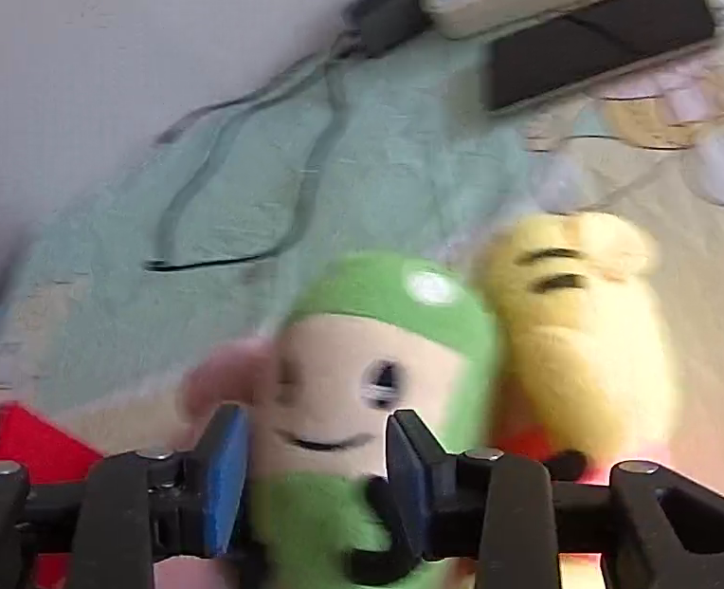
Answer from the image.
### depth of the spot at pixel (472, 45)
Report lengths in inches.
Approx. 20.1 inches.

### Is the spot at pixel (59, 104) out past 12 inches from the camera?
Yes.

### Which one is closer up, the spot at pixel (362, 216) or the spot at pixel (81, 375)?
The spot at pixel (362, 216).

### Guess how far the spot at pixel (380, 354) is from the lens. Report lengths in inches.
Approx. 7.5 inches.

### Give me the depth of the spot at pixel (284, 106). Report lengths in inches.
Approx. 24.2 inches.

